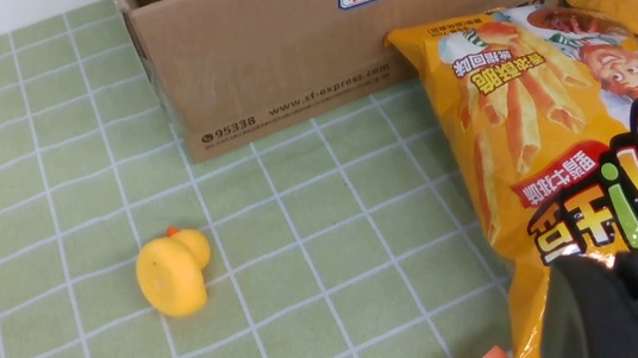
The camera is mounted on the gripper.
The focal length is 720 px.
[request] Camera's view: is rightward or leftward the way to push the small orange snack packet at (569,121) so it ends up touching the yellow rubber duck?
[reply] Leftward.
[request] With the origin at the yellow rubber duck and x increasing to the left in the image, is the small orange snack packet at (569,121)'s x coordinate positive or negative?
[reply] Negative.
